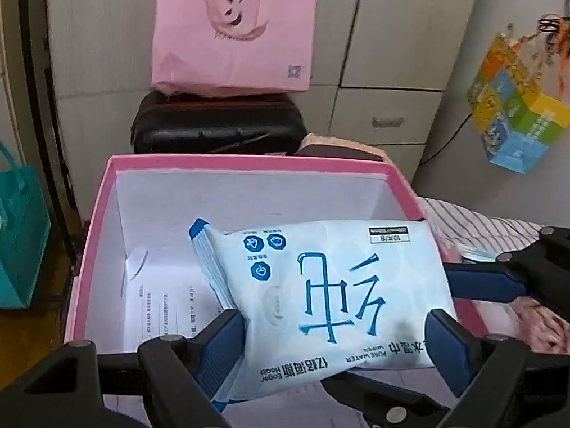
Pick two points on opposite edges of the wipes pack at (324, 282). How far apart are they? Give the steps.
Actual span ≈ 6.1 cm
Edges: (315, 222), (338, 373)
Span in pixels = √((338 − 315)² + (373 − 222)²) = 153 px
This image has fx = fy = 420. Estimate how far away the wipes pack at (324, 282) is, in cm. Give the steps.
Distance from the camera = focal length × actual span / span in pixels = 420 × 6.1 / 153 = 16.7 cm
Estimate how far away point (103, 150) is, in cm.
92.1
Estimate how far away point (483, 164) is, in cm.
109.7
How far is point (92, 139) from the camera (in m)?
0.890
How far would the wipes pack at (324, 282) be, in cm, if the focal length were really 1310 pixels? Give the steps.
Distance from the camera = focal length × actual span / span in pixels = 1310 × 6.1 / 153 = 52.2 cm
